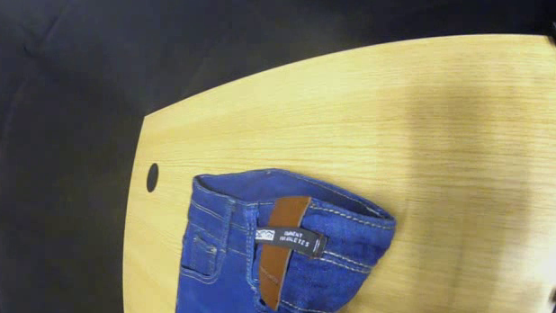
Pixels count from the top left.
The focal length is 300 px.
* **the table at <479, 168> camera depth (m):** 0.145
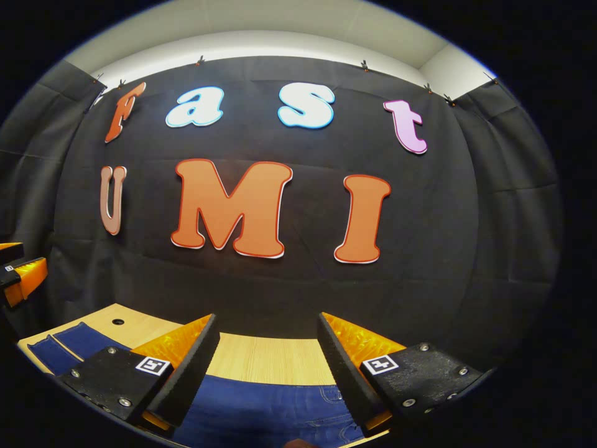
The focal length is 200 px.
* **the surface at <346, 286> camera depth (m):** 0.601
